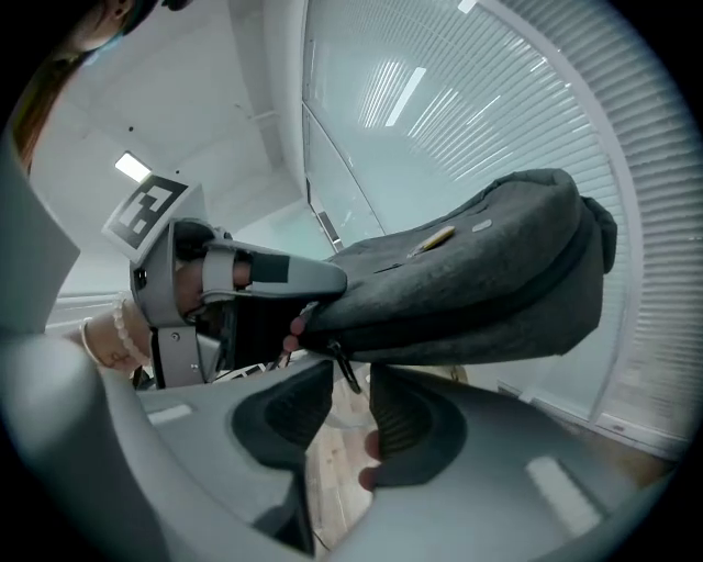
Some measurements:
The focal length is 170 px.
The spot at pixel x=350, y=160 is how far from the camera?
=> 992 mm.
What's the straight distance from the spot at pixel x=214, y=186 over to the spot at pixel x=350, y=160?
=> 3066 mm.
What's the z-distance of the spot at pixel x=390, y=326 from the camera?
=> 94 mm.
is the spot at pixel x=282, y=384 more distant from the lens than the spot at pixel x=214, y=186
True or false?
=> False.
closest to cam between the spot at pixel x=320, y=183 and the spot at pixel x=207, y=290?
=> The spot at pixel x=207, y=290.
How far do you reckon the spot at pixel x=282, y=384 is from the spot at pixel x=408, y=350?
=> 72 mm.
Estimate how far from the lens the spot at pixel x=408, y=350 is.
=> 93 mm.
